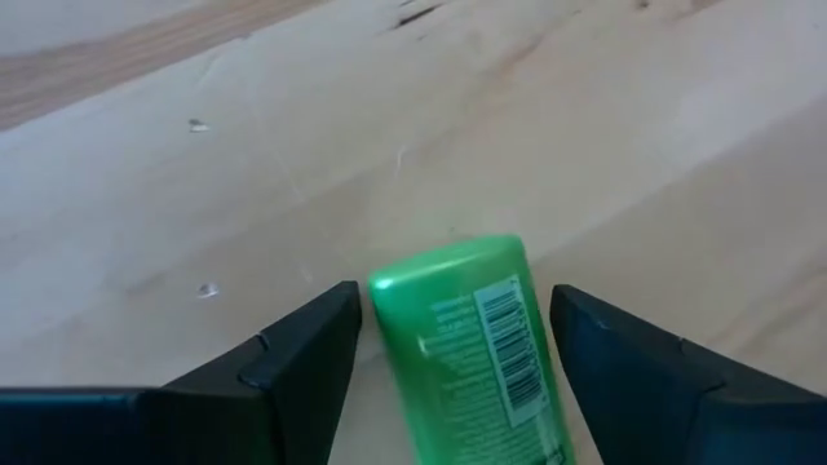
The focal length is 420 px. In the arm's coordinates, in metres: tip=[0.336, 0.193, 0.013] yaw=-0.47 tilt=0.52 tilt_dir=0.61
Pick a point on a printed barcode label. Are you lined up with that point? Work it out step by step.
Printed barcode label: at (500, 304)
Going straight down, the gripper lands at: (454, 308)
Offset right in the picture ≈ 0.001 m
Offset up in the picture ≈ 0.003 m
Picture right, in the arm's axes = (cos(yaw), sin(yaw)) = (cos(-0.47), sin(-0.47)) = (0.892, -0.453)
Picture up, in the arm's axes = (-sin(yaw), cos(yaw)) = (0.453, 0.892)
Move = offset right * picture right + offset up * picture up = 0.001 * (0.892, -0.453) + 0.003 * (0.453, 0.892) = (0.002, 0.002) m
Goal = tip + move = (0.336, 0.193) + (0.002, 0.002) = (0.338, 0.195) m
Distance to move = sqrt(0.002^2 + 0.002^2) = 0.003 m
Lined up (within 0.02 m)? 0.003 < 0.02, so yes
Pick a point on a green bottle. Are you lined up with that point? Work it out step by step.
Green bottle: at (455, 301)
Going straight down, the gripper lands at: (454, 308)
Offset right in the picture ≈ -0.009 m
Offset up in the picture ≈ 0.004 m
Picture right, in the arm's axes = (cos(yaw), sin(yaw)) = (cos(-0.47), sin(-0.47)) = (0.892, -0.453)
Picture up, in the arm's axes = (-sin(yaw), cos(yaw)) = (0.453, 0.892)
Move = offset right * picture right + offset up * picture up = -0.009 * (0.892, -0.453) + 0.004 * (0.453, 0.892) = (-0.006, 0.008) m
Goal = tip + move = (0.336, 0.193) + (-0.006, 0.008) = (0.330, 0.201) m
Distance to move = sqrt((-0.006)^2 + 0.008^2) = 0.010 m
Lined up (within 0.02 m)? 0.010 < 0.02, so yes
